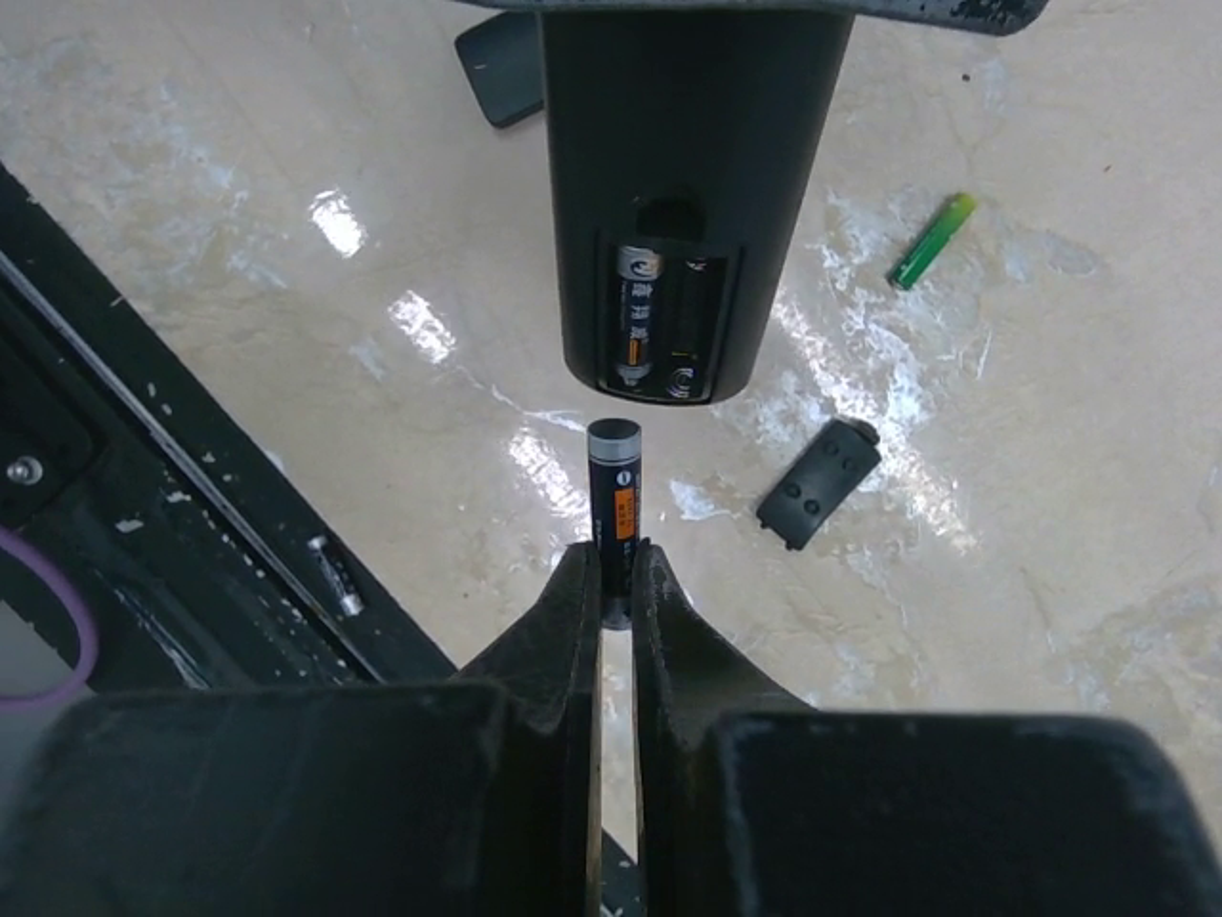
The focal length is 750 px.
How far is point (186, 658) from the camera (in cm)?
36.5
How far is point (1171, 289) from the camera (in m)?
0.310
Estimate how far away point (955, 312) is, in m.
0.317
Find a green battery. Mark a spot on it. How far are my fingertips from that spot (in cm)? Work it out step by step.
Where the fingertips would meet: pixel (619, 560), depth ≈ 14.9 cm
Green battery: pixel (951, 214), depth ≈ 30.2 cm
Ahead = object depth − fingertip depth = 30.2 − 14.9 = 15.3 cm
Right of the fingertips ≈ 13.3 cm
Down from the fingertips ≈ -12.1 cm
Straight-line distance = √(ahead² + right² + down²) = √(15.3² + 13.3² + (-12.1)²) = 23.6 cm
